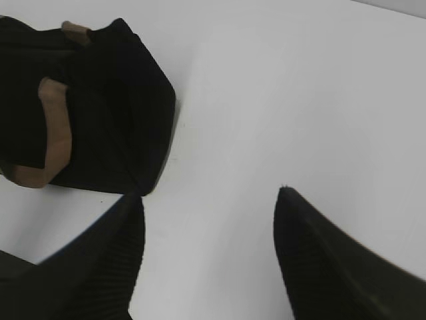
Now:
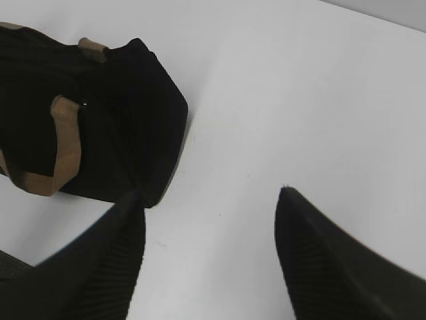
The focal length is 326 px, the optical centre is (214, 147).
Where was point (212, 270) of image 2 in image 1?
[209, 251]
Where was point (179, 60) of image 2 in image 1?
[164, 51]
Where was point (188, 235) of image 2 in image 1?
[183, 219]
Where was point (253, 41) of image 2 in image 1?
[236, 29]
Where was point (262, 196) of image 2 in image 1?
[254, 176]
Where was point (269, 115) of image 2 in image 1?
[256, 98]
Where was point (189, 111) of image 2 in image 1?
[177, 100]
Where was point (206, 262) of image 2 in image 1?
[202, 244]
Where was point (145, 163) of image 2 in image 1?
[136, 147]
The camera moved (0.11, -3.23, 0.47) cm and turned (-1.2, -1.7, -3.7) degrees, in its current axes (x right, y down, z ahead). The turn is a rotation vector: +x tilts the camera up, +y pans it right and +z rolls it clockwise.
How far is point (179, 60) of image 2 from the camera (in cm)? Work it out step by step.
Same point in image 1: (164, 51)
Lens distortion: small
Without the rotation = (164, 51) rotated by (1.2, 1.7, 3.7) degrees = (180, 41)
Parallax in y = 41 - 60 = -19 px
Pixels from centre = 41 - 147 = -106 px
Depth = (focal length · move down - pixels from centre · move ahead) / parallax = (326 · (-3.23) - (-106) · 0.47) / (-19) = (-1052.98 - (-49.82)) / (-19) = -1003.16 / (-19) = 52.8 cm
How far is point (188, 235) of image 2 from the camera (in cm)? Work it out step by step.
Same point in image 1: (183, 219)
Lens distortion: small
Without the rotation = (183, 219) rotated by (1.2, 1.7, 3.7) degrees = (189, 210)
Parallax in y = 210 - 235 = -25 px
Pixels from centre = 210 - 147 = 63 px
Depth = (focal length · move down - pixels from centre · move ahead) / parallax = (326 · (-3.23) - 63 · 0.47) / (-25) = (-1052.98 - 29.61) / (-25) = -1082.59 / (-25) = 43.3 cm
